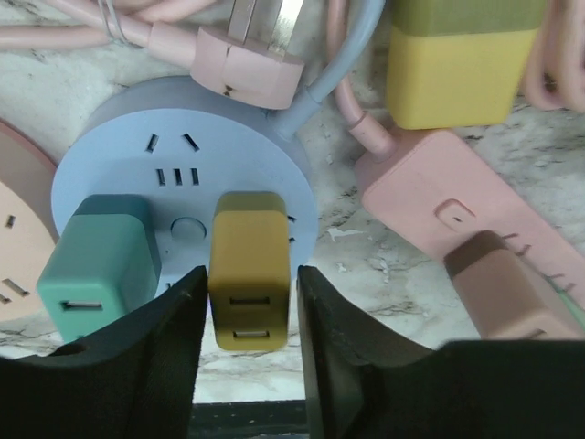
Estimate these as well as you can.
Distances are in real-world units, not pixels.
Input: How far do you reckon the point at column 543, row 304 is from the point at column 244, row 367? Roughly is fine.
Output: 20 centimeters
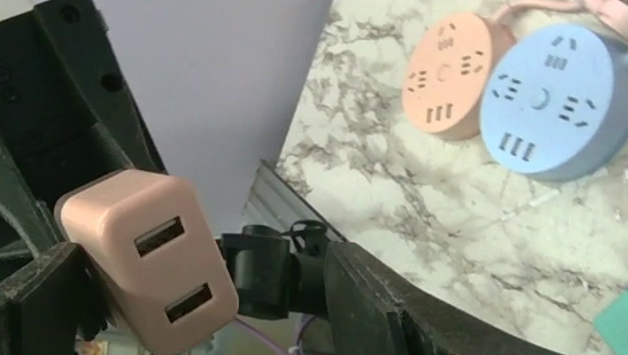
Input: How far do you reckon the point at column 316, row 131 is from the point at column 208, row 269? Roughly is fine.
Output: 63 centimeters
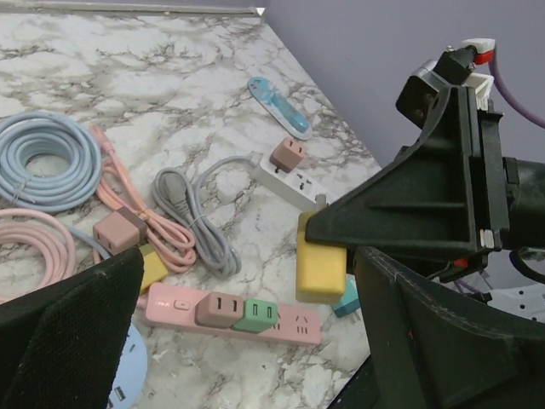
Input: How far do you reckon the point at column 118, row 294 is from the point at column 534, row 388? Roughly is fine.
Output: 11 centimeters
